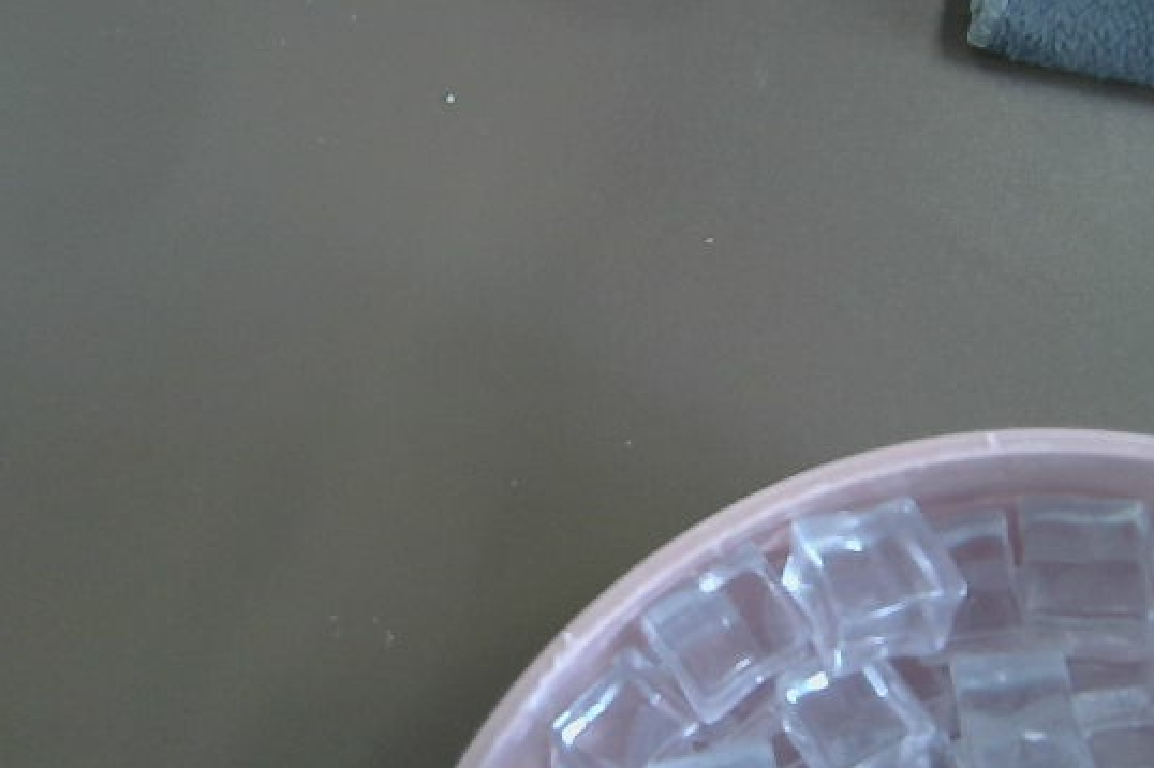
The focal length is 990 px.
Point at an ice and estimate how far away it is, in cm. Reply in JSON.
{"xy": [878, 588], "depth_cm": 18.4}
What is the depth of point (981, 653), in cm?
18.6
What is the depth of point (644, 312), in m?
0.246
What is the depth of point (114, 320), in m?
0.249
